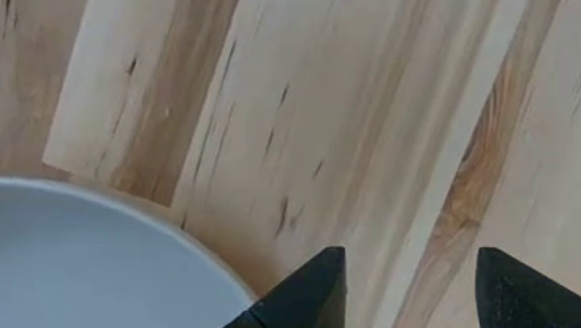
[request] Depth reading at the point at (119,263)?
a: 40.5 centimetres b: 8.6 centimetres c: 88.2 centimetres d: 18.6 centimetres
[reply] d
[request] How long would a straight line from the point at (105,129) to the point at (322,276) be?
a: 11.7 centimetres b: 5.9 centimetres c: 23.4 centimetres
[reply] a
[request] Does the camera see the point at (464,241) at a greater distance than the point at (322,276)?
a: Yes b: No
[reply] a
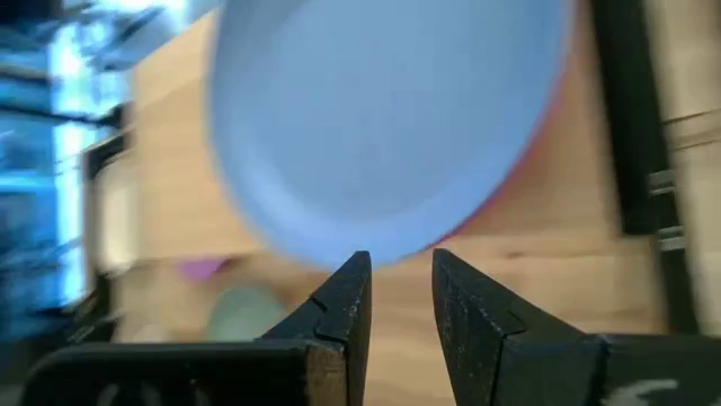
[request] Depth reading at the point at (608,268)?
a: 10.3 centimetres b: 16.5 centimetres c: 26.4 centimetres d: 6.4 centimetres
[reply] c
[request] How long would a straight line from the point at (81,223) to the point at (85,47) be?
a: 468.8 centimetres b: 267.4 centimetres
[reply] b
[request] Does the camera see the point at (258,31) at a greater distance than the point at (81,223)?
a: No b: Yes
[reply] a
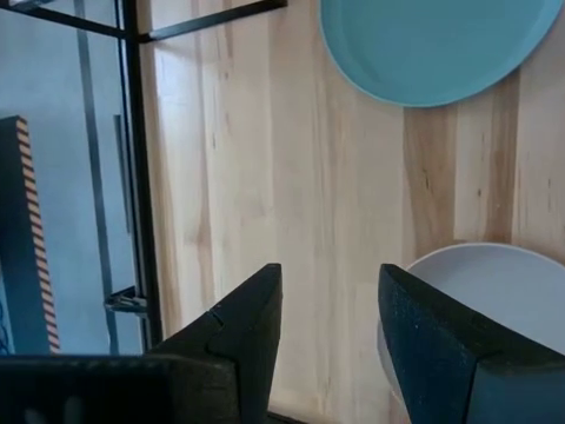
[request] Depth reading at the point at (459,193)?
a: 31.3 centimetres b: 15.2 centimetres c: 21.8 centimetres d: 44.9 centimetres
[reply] a
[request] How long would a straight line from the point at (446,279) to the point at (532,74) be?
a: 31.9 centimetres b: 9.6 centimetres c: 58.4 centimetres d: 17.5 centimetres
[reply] d
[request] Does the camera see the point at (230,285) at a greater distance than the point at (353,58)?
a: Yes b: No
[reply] a
